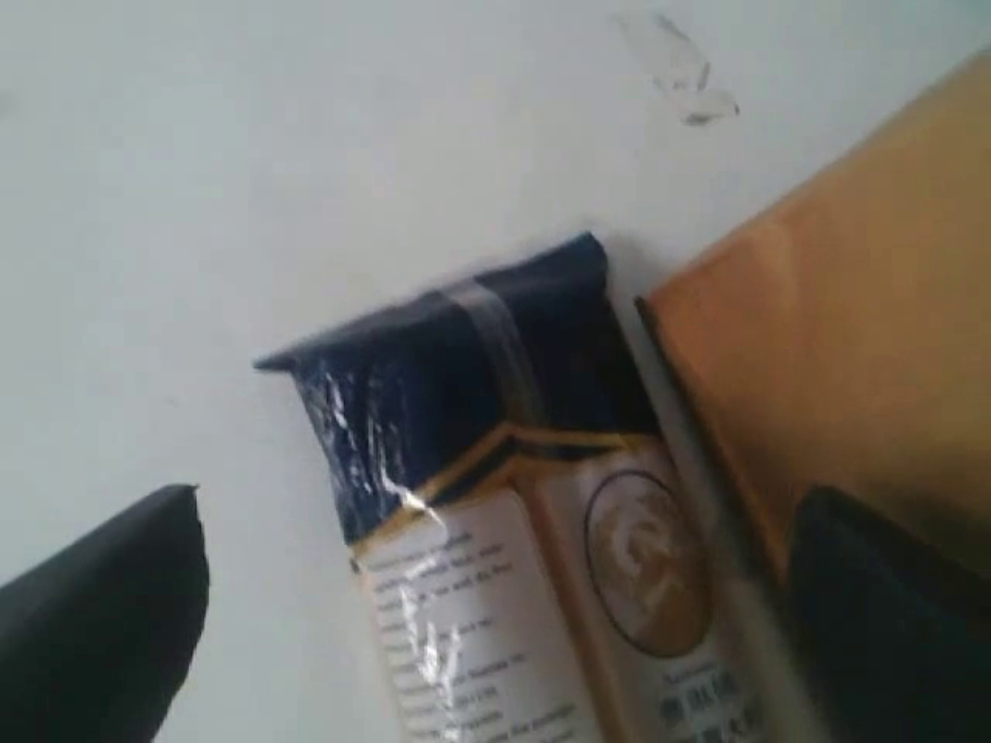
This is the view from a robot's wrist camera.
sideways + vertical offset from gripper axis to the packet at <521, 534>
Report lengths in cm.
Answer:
0.5 right; 2.9 down
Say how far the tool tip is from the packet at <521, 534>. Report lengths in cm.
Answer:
5.2
